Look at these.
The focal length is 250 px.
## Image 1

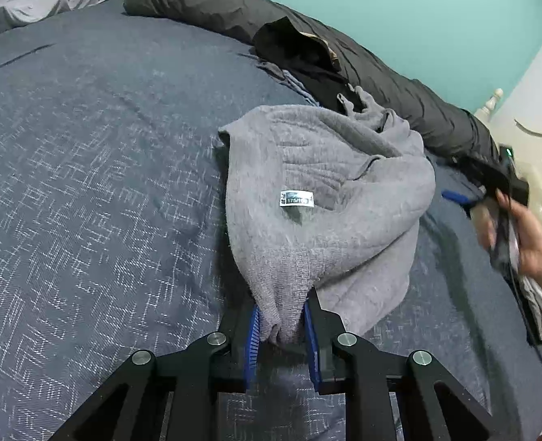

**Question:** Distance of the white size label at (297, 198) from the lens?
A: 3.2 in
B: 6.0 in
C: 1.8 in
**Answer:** B

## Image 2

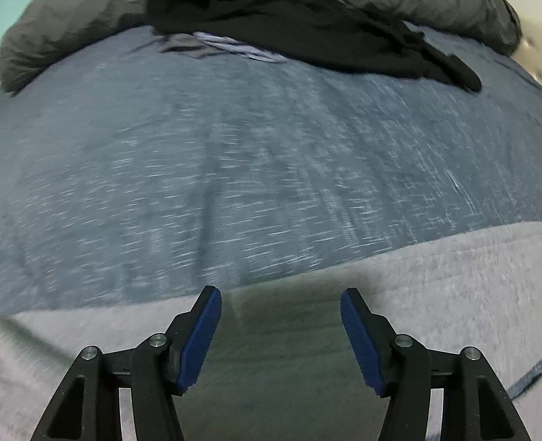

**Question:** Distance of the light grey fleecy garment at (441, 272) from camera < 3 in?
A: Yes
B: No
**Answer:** B

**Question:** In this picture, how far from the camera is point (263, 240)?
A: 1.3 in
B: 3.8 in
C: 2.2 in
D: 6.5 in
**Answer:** D

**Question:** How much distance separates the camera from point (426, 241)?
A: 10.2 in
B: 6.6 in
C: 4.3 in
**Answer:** B

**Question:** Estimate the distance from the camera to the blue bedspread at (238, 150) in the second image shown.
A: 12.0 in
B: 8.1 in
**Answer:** B

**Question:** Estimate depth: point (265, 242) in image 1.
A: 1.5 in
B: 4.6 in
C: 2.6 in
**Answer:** B

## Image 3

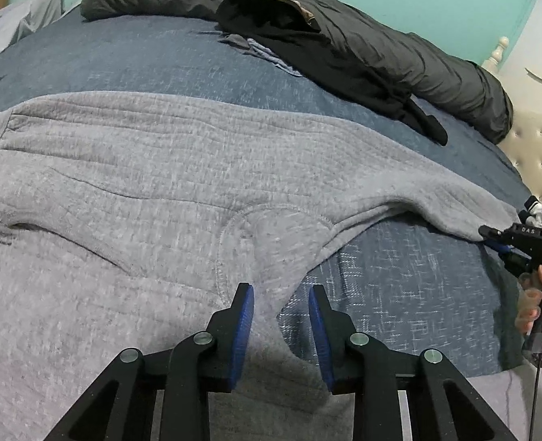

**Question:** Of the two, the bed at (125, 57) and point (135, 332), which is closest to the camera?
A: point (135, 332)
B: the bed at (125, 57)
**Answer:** A

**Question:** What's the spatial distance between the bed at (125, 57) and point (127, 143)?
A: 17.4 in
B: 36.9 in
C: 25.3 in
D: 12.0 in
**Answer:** D

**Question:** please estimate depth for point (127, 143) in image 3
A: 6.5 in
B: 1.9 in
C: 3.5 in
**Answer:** A

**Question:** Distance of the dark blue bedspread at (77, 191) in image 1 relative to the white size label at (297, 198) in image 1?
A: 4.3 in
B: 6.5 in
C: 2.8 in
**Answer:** B

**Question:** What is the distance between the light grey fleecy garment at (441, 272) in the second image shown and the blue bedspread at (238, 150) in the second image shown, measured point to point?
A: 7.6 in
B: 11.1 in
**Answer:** A

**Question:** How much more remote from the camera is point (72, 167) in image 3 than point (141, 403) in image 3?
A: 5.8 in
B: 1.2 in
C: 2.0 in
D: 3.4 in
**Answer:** D

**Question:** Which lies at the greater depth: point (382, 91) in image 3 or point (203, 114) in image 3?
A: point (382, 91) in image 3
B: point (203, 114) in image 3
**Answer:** A

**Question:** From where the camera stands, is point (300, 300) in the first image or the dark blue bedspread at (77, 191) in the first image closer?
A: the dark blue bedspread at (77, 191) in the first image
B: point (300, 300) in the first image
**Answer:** B

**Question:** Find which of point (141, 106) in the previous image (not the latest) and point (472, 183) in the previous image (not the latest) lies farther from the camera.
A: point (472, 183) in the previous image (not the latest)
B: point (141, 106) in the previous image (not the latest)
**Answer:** B

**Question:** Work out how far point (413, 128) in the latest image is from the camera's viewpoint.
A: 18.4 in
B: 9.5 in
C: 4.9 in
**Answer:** A

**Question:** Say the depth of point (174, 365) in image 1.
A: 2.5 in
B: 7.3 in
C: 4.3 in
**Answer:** A

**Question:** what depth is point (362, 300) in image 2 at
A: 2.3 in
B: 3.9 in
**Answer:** B

